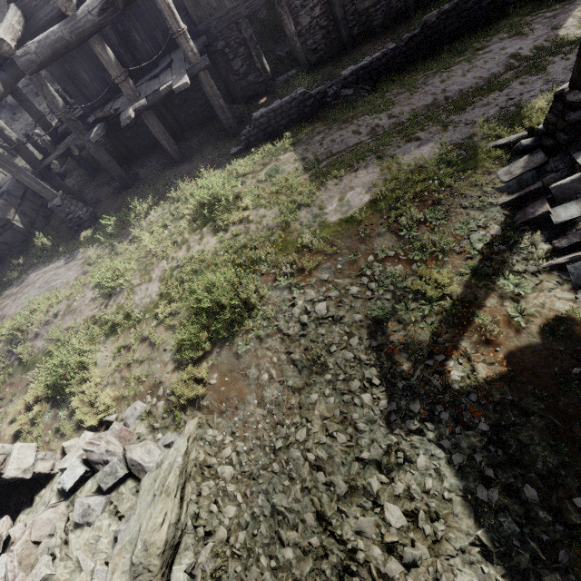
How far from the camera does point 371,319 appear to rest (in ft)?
17.1

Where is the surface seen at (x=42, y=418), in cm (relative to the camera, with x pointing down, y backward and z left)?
(292, -660, 564)

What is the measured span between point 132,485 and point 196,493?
46.3 inches

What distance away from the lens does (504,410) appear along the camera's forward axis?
154 inches

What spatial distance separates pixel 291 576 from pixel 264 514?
76 cm

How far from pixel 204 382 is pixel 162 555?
2526 mm

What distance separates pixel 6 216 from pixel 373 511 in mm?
14806

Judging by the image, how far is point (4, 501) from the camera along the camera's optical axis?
216 inches

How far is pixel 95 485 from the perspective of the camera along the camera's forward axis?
16.5ft

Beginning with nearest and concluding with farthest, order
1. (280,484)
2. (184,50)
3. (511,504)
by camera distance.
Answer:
(511,504) < (280,484) < (184,50)

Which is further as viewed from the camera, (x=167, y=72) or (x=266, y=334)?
(x=167, y=72)

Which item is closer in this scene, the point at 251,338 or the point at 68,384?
the point at 251,338

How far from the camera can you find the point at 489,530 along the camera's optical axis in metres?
3.40

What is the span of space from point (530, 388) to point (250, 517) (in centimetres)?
435

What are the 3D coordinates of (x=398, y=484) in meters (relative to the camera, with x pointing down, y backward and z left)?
(2.59, -3.88, -1.44)

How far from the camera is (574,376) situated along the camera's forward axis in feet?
12.6

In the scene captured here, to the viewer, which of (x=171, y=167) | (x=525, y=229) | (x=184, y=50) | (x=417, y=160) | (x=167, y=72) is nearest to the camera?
(x=525, y=229)

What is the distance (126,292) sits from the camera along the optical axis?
782 centimetres

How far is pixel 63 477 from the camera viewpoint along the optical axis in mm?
5047

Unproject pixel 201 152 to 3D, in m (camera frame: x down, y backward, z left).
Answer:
(-5.17, -10.93, 3.36)

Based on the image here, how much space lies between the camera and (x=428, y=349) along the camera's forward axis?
180 inches

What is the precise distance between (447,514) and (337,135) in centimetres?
860

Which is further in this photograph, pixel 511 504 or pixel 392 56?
pixel 392 56
